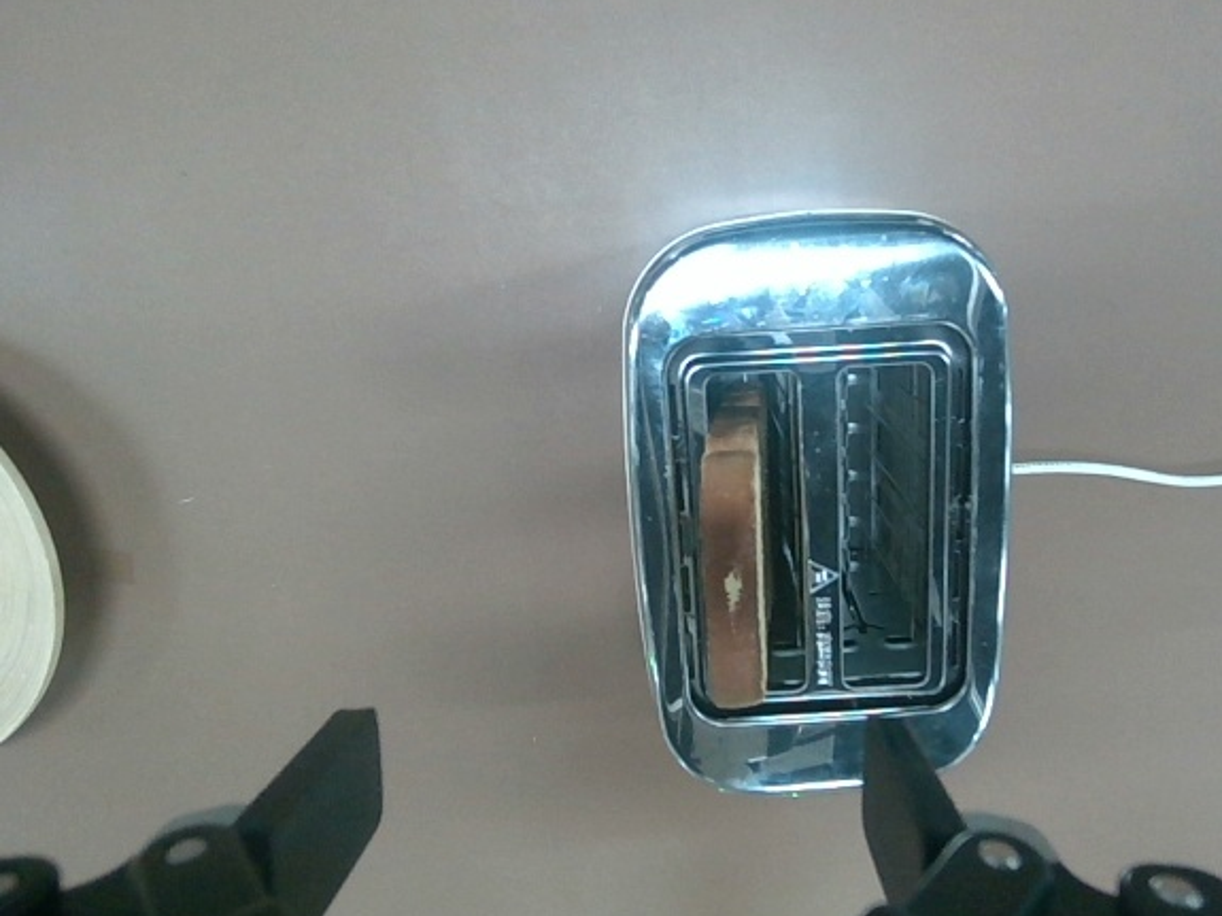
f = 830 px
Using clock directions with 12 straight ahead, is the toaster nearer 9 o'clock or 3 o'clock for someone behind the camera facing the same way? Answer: 3 o'clock
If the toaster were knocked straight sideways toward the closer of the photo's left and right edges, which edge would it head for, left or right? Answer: right
